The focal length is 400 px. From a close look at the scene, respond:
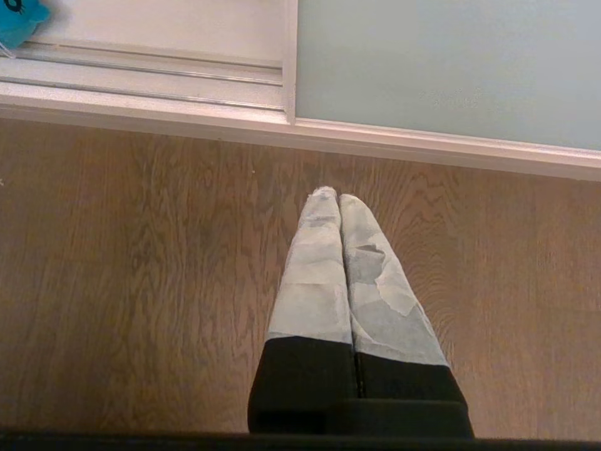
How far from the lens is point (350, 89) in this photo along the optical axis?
0.502 meters

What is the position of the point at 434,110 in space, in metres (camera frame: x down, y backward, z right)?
(-0.153, -0.534, 0.178)

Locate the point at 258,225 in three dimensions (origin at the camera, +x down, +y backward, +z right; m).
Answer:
(-0.001, -0.662, -0.068)

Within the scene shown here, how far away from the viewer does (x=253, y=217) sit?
664 millimetres

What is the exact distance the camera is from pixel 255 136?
662 millimetres

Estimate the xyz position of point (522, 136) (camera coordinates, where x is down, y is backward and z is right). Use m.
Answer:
(-0.130, -0.587, 0.326)

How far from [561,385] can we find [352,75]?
606mm

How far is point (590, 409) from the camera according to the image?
0.655 m

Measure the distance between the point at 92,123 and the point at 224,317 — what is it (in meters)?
0.391

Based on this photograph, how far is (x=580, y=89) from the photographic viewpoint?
1.504 ft

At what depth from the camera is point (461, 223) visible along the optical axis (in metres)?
0.683

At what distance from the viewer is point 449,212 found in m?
0.684

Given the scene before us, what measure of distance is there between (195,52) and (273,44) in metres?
0.123

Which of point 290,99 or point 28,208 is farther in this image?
point 28,208

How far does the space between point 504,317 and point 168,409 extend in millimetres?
559

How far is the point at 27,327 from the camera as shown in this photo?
24.24 inches

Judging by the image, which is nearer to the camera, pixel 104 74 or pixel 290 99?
pixel 290 99

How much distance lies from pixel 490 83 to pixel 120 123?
1.818 ft

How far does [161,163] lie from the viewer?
26.44 inches

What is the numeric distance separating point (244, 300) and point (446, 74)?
429 millimetres

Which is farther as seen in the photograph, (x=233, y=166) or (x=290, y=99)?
(x=233, y=166)
